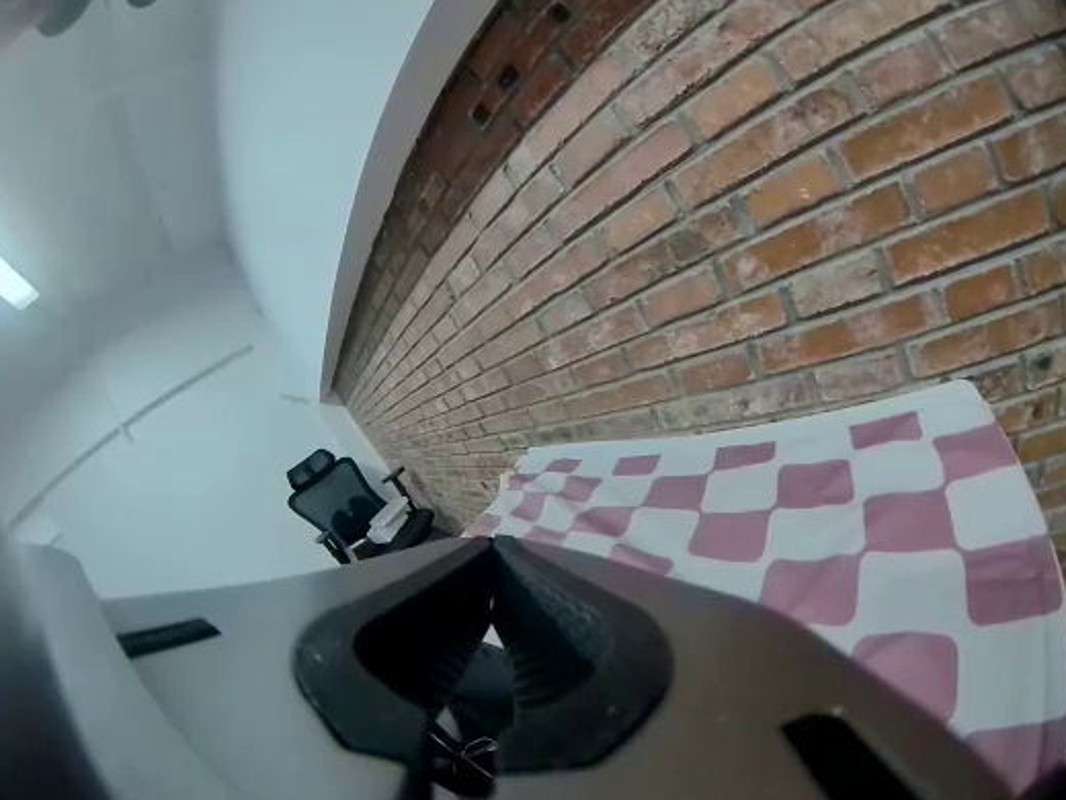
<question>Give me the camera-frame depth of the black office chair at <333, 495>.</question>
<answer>Approx. 182.4 centimetres</answer>
